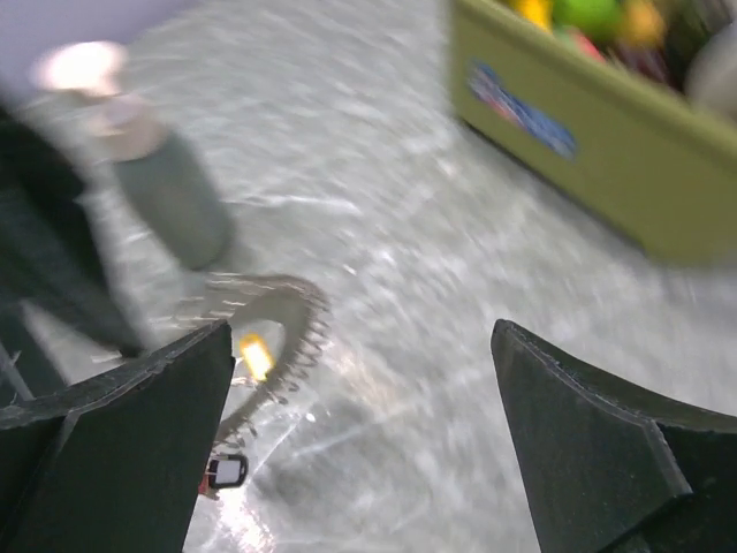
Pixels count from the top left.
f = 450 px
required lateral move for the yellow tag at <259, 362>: left
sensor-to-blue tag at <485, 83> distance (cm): 42.9
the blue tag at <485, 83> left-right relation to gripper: right
